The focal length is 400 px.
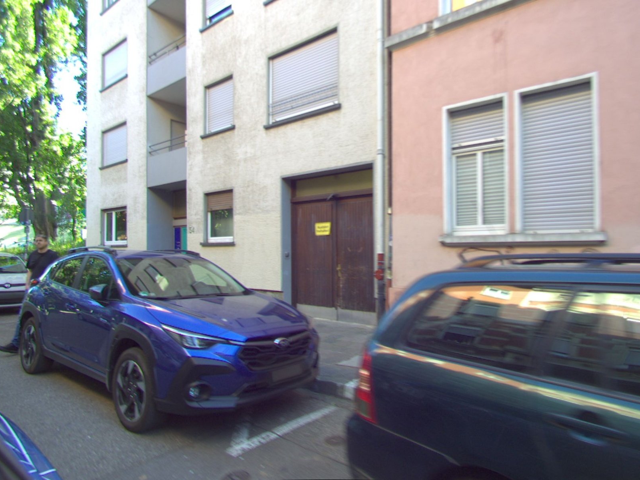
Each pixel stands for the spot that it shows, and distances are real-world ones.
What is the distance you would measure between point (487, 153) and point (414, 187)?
46.5 inches

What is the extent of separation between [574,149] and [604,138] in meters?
0.36

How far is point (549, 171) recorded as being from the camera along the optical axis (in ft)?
17.3

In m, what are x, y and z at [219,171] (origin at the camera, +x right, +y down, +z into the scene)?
(-2.51, -1.69, 10.08)

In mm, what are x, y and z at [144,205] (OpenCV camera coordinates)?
(-5474, -1044, 12593)

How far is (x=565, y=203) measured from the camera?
5.15 m

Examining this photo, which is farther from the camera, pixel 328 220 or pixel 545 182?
pixel 328 220

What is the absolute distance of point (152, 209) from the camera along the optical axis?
1263 centimetres

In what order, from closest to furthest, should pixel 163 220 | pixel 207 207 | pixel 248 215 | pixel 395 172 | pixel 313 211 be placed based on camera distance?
pixel 395 172
pixel 313 211
pixel 248 215
pixel 207 207
pixel 163 220

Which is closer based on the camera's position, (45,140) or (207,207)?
(207,207)

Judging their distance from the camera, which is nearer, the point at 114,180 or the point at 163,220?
the point at 163,220

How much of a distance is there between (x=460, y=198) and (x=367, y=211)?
1.93 meters

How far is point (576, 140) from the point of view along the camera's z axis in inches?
200

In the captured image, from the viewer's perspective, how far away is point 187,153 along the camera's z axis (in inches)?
432

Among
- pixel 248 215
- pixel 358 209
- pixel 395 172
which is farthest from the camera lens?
pixel 248 215

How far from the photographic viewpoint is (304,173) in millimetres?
8540

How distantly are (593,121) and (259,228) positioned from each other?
21.2 feet

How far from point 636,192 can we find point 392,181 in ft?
10.9

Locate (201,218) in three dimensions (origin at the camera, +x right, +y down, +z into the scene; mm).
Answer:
(-3104, -561, 10598)

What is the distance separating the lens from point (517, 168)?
540 cm

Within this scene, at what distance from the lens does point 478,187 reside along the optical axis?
236 inches

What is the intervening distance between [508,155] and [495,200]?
0.65m

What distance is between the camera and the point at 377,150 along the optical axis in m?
7.06
